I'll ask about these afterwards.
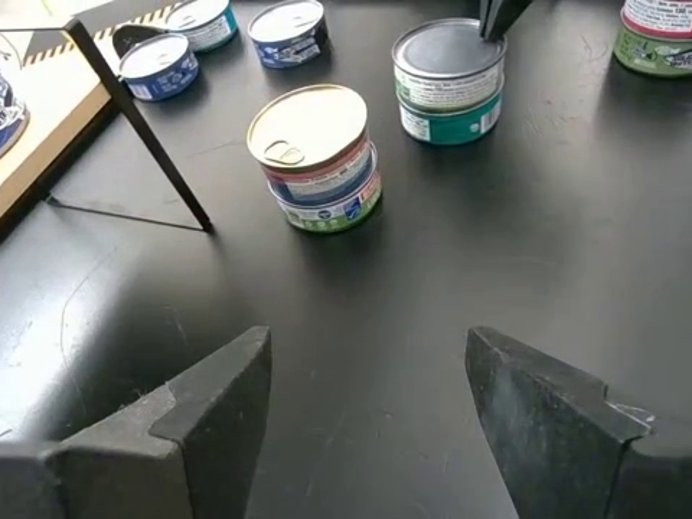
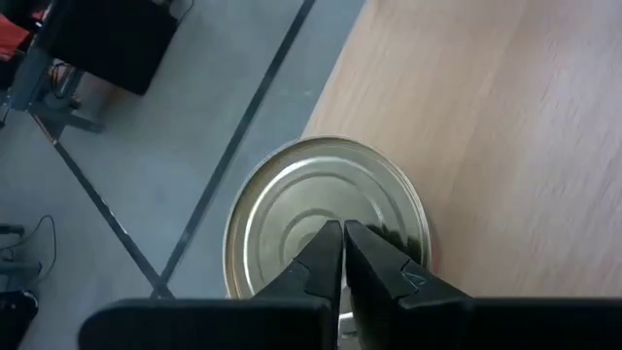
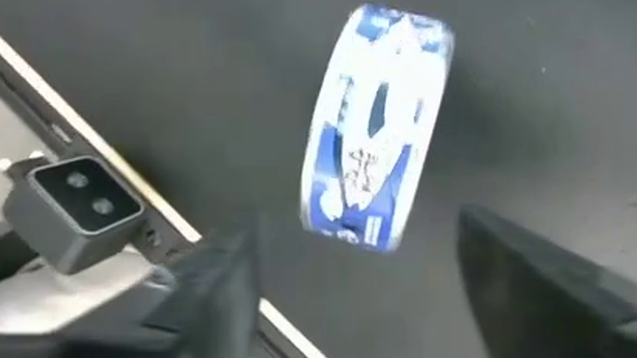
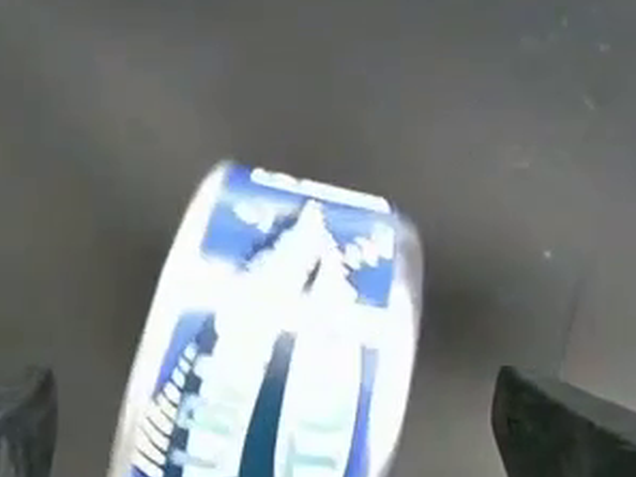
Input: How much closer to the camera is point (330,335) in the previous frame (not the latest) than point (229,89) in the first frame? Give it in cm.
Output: 26.0
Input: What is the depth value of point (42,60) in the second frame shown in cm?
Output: 193.8
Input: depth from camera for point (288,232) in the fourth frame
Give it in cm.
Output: 8.9
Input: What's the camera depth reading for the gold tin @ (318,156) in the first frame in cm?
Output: 30.6
